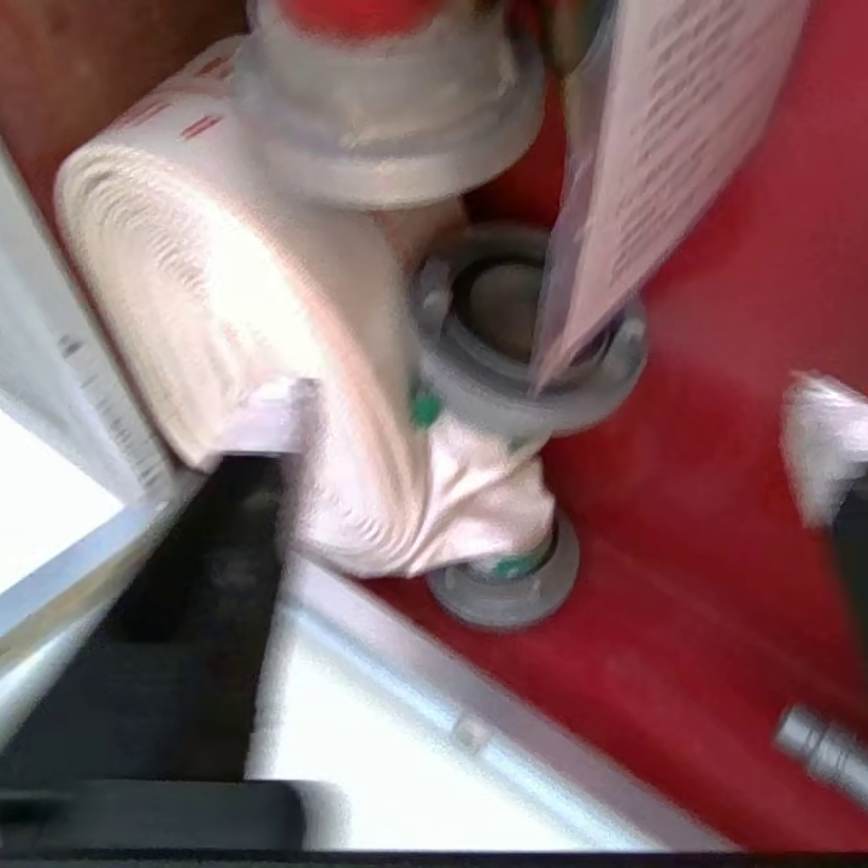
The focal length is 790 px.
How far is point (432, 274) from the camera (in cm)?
33.2
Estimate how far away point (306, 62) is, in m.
0.23
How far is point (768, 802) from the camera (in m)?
0.46
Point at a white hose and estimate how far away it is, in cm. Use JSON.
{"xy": [248, 287], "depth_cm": 33.2}
